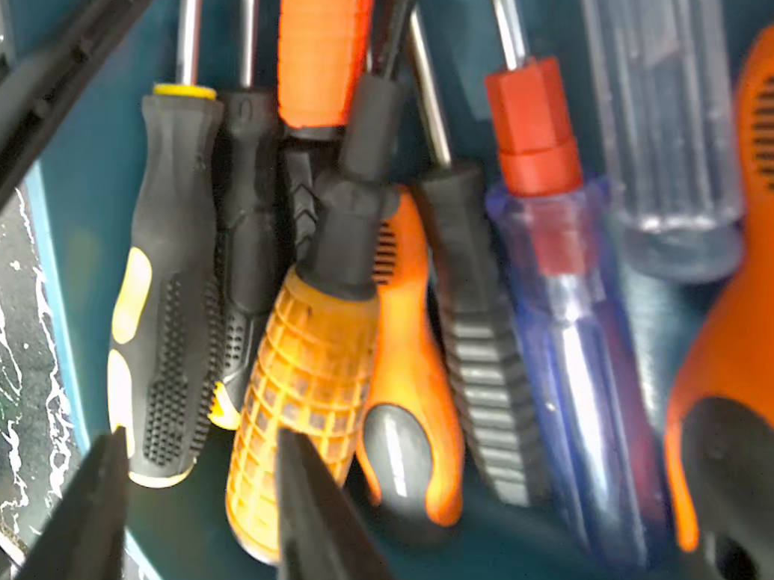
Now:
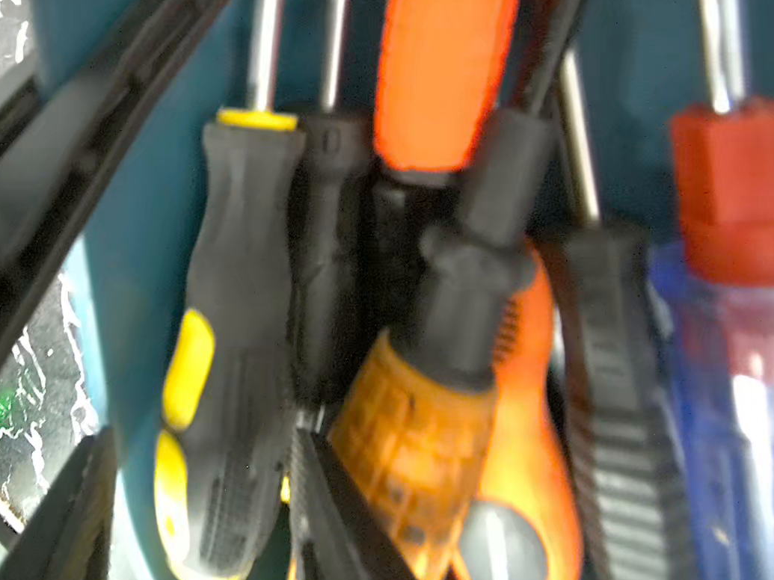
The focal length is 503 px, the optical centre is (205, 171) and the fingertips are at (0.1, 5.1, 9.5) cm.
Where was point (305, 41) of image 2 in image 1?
[226, 37]
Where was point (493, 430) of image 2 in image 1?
[381, 337]
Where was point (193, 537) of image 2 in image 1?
[138, 436]
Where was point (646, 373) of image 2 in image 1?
[491, 281]
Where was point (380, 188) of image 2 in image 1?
[290, 152]
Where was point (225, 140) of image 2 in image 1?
[157, 106]
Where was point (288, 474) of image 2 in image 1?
[216, 386]
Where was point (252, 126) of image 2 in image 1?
[177, 94]
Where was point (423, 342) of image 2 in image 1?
[317, 264]
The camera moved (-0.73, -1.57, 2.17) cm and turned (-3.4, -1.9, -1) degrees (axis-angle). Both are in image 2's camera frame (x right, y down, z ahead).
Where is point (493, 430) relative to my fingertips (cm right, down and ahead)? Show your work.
Same point in image 1: (381, 337)
Lens distortion: small
Without the rotation = (381, 337) rotated by (3.4, 1.9, 1) degrees = (394, 309)
Disparity in y = 309 - 430 = -121 px
Pixels from centre = 309 - 171 = 138 px
Depth = (focal length · move down - pixels from centre · move ahead) / disparity = (503 · (-1.57) - 138 · 2.17) / (-121) = (-789.71 - 299.46) / (-121) = -1089.17 / (-121) = 9.0 cm
Right of the camera ≈ 5.2 cm
Down from the camera ≈ 4.3 cm
From the fingertips = (right, down, depth) - fingertips = (5.2, 4.3, 9.0) - (0.1, 5.1, 9.5) = (5.1, -0.8, -0.5) cm
If I closed now, would that point be between the fingertips? no
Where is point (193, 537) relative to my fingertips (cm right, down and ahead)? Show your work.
Same point in image 1: (138, 436)
Lens distortion: small
Without the rotation = (138, 436) rotated by (3.4, 1.9, 1) degrees = (152, 397)
Disparity in y = 397 - 537 = -140 px
Pixels from centre = 397 - 171 = 226 px
Depth = (focal length · move down - pixels from centre · move ahead) / disparity = (503 · (-1.57) - 226 · 2.17) / (-140) = (-789.71 - 490.42) / (-140) = -1280.13 / (-140) = 9.1 cm
Right of the camera ≈ -0.2 cm
Down from the camera ≈ 6.2 cm
From the fingertips = (right, down, depth) - fingertips = (-0.2, 6.2, 9.1) - (0.1, 5.1, 9.5) = (-0.3, 1.1, -0.4) cm
If I closed now, would that point be between the fingertips? yes
